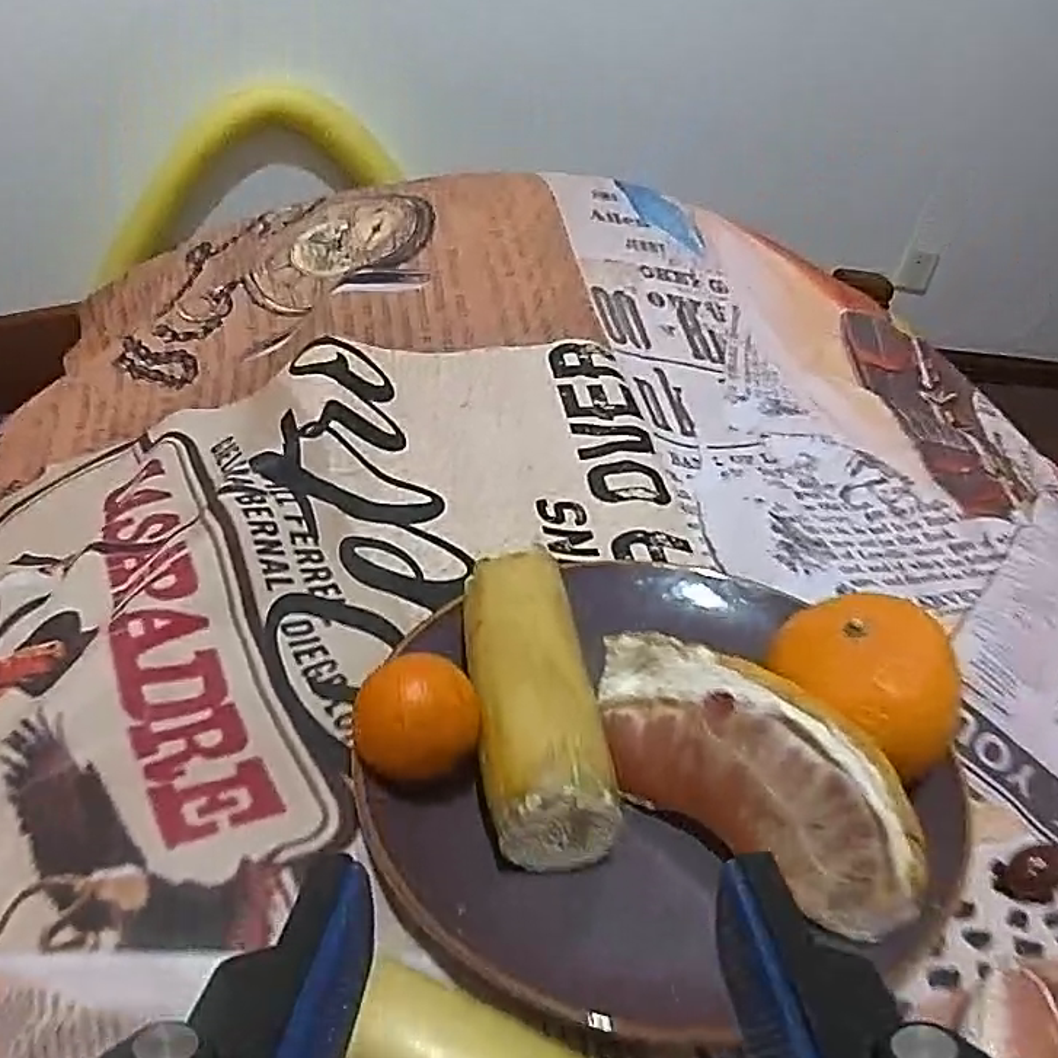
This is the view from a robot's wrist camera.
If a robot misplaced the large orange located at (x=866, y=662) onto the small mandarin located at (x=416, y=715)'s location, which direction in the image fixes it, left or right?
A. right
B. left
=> A
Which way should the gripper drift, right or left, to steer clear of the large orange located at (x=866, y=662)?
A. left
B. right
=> A
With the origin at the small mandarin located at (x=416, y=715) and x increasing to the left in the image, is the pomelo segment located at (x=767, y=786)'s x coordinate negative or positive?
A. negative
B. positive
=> A
